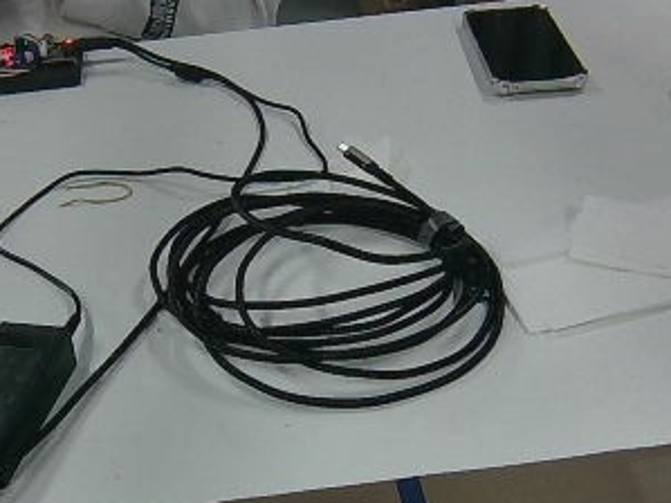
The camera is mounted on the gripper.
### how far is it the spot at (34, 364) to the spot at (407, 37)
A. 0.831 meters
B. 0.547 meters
B.

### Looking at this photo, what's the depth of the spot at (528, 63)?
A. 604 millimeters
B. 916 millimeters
B.

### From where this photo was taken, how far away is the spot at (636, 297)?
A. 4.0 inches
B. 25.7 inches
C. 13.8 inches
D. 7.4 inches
B.

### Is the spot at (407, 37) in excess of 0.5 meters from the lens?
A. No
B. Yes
B.

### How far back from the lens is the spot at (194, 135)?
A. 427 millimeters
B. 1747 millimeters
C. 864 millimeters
C.

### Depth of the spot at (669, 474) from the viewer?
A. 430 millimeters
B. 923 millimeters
A.

